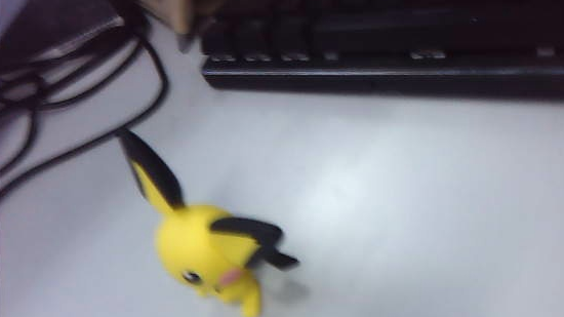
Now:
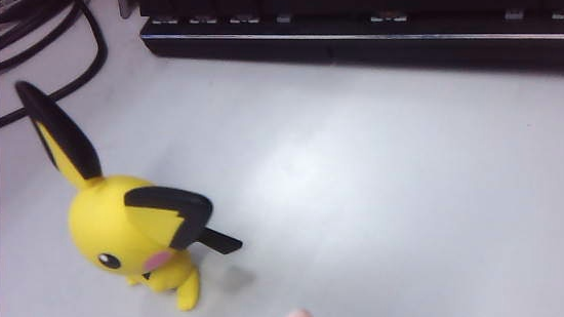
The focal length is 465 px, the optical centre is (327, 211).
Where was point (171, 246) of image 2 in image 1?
[245, 267]
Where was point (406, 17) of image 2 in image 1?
[444, 55]
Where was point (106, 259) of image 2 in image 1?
[190, 276]
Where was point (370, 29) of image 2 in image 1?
[410, 65]
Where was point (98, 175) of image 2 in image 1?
[184, 206]
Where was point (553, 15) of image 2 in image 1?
out of view
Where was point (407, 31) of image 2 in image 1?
[445, 67]
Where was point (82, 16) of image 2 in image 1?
[144, 51]
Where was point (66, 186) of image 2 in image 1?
[140, 208]
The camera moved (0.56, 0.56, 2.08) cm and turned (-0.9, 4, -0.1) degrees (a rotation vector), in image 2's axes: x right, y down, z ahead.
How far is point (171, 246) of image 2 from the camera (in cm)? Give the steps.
Match in image 1: (245, 267)
Lens distortion: small
With the camera's turn undone = (245, 267) rotated by (0.9, -4, 0.1) degrees = (211, 260)
Disparity in x = 211 - 171 = 40 px
Pixels from centre = 211 - 327 = -116 px
Depth = (focal length * move right - pixels from centre * move ahead) / disparity = (465 * 0.56 - (-116) * 2.08) / 40 = (260.4 - (-241.28)) / 40 = 501.68 / 40 = 12.5 cm
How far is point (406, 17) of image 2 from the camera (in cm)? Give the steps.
Match in image 1: (444, 55)
Lens distortion: small
With the camera's turn undone = (444, 55) rotated by (0.9, -4, 0.1) degrees = (411, 49)
Disparity in y = 49 - 17 = 32 px
Pixels from centre = 49 - 211 = -162 px
Depth = (focal length * move down - pixels from centre * move ahead) / disparity = (465 * 0.56 - (-162) * 2.08) / 32 = (260.4 - (-336.96)) / 32 = 597.36 / 32 = 18.7 cm
